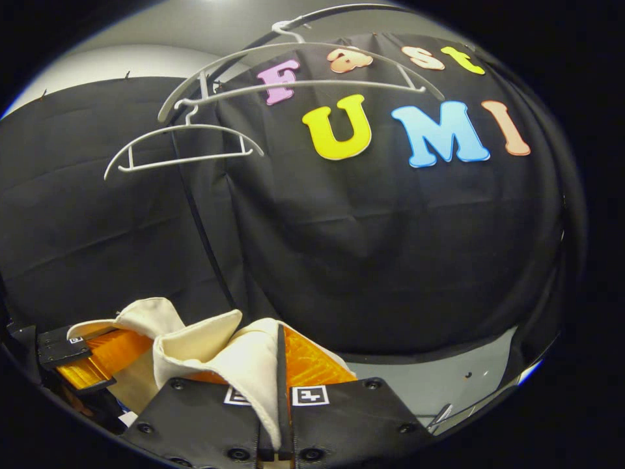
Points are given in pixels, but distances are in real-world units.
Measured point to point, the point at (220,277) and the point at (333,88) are 39.7 inches apart.
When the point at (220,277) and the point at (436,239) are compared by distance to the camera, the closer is the point at (220,277).
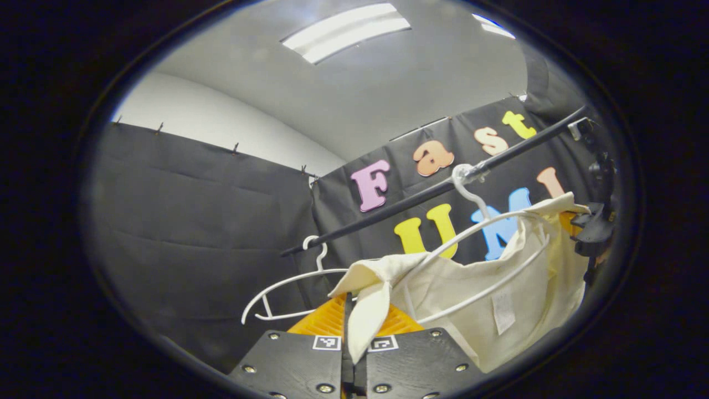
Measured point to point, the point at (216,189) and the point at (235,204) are 6.0 inches apart.
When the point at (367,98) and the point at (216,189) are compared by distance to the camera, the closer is the point at (216,189).
